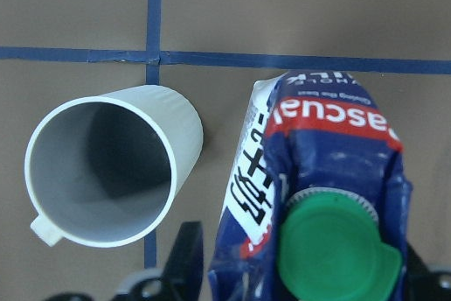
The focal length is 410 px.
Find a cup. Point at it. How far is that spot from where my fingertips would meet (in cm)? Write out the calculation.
Where the fingertips would meet: at (285, 239), depth: about 16.0 cm
Cup: at (110, 157), depth: about 29.9 cm
Ahead = object depth - fingertip depth = 29.9 - 16.0 = 13.9 cm
Right of the fingertips: about -11.8 cm
Down from the fingertips: about -1.0 cm
Total distance = sqrt(ahead^2 + right^2 + down^2) = sqrt(13.9^2 + (-11.8)^2 + (-1.0)^2) = 18.3 cm
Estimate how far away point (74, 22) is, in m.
0.303
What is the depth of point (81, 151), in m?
0.267
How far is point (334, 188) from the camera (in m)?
0.122
